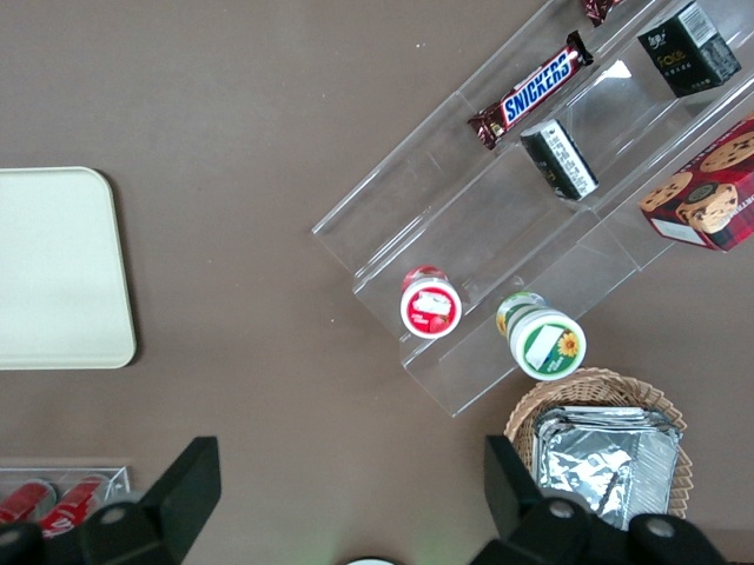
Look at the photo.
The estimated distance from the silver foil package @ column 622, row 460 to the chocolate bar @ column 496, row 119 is 0.451 metres.
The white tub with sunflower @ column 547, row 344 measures 0.051 metres across.
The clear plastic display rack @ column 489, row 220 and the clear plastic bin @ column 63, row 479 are 0.710 metres apart.
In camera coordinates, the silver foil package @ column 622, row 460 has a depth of 0.573 metres.
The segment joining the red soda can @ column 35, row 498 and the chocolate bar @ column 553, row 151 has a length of 0.789 metres.
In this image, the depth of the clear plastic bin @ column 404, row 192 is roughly 0.554 metres.
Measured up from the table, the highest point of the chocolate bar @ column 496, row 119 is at 0.050 metres.
